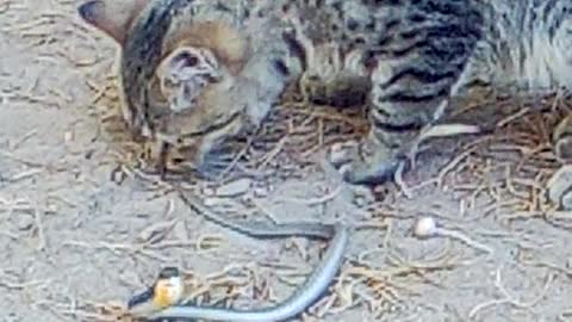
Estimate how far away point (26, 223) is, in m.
2.91
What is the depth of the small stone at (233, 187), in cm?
301.2
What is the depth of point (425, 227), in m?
2.87
